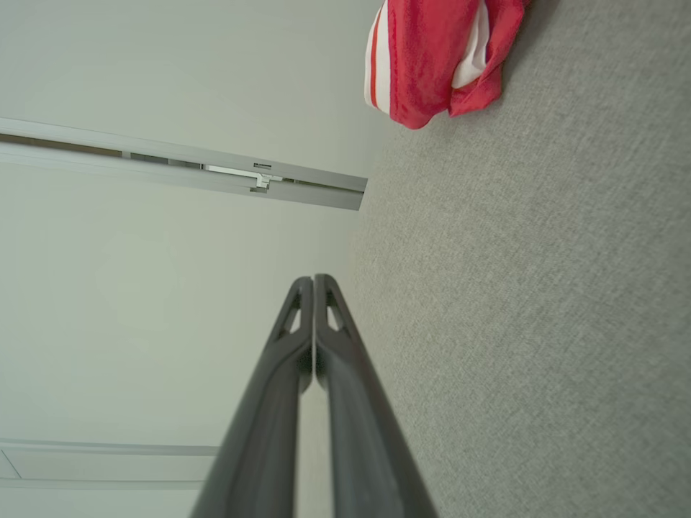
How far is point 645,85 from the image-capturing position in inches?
5.52

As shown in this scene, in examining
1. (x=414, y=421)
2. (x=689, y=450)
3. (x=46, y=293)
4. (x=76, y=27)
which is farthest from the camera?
(x=46, y=293)

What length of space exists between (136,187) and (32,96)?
0.226 m

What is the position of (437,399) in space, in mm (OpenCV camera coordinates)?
(58, 90, 234)

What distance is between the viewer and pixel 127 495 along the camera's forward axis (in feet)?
3.538

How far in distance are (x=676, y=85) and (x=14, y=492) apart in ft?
5.877

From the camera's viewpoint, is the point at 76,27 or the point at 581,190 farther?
the point at 76,27

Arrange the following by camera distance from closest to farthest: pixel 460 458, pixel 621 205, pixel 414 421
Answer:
1. pixel 621 205
2. pixel 460 458
3. pixel 414 421

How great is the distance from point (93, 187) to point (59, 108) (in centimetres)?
15.0

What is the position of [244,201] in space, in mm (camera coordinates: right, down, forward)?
(-213, -122, 734)

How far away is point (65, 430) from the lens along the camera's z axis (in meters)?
1.019

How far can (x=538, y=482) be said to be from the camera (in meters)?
0.166

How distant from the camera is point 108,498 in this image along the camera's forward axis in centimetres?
106.6

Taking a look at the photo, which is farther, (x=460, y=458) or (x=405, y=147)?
(x=405, y=147)

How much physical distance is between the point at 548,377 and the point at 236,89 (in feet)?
2.103

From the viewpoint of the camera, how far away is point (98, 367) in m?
0.902

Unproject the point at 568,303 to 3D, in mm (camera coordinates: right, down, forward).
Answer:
(94, 19, 160)

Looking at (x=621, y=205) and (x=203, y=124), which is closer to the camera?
(x=621, y=205)

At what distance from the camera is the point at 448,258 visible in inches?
9.49

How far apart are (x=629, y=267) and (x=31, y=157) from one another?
2.738 feet

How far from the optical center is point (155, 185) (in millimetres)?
672

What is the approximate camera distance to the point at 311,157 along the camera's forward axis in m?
0.711

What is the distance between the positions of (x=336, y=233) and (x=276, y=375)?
2.463 feet
